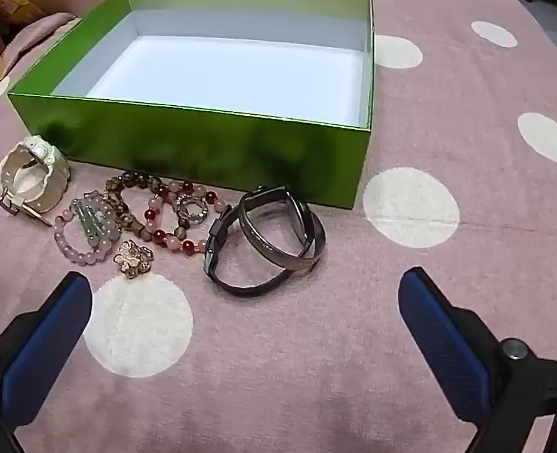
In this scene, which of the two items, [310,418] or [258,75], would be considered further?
[258,75]

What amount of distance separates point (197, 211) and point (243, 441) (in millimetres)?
153

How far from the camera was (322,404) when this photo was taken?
184 mm

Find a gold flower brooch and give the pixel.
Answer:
(134,258)

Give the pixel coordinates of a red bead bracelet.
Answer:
(181,222)

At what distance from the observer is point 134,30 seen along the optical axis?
365mm

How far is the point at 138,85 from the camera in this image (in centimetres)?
32.5

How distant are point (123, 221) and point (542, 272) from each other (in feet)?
0.984

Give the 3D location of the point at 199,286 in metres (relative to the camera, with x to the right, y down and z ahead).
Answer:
(-0.048, 0.038, 0.222)

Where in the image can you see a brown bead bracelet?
[127,192]

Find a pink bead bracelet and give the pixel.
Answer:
(85,234)

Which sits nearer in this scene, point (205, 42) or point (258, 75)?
point (258, 75)

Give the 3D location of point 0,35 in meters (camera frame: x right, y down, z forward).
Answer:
(-0.432, -0.281, 0.392)

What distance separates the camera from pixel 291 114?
0.972 ft

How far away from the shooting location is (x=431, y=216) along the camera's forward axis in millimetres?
245

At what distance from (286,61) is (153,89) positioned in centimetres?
13.5

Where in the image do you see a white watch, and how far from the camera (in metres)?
(34, 180), 0.267 metres

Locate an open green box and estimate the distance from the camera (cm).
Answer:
(187, 138), 22.1 cm

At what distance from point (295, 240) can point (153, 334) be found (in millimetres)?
107

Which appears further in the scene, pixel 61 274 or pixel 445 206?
pixel 445 206

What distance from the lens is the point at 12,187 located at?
263 mm

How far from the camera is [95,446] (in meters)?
0.165

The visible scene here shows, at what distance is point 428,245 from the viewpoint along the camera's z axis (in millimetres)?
232
